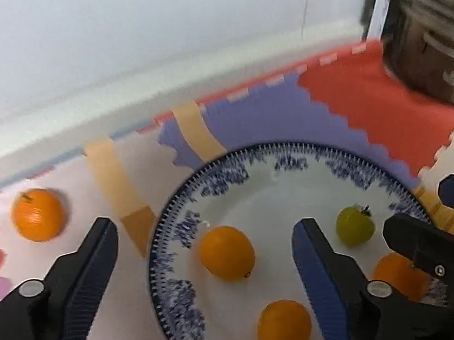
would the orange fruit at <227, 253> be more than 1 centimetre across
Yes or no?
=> yes
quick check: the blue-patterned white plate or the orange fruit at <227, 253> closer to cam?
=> the orange fruit
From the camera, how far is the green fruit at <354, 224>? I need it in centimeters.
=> 21.1 centimetres
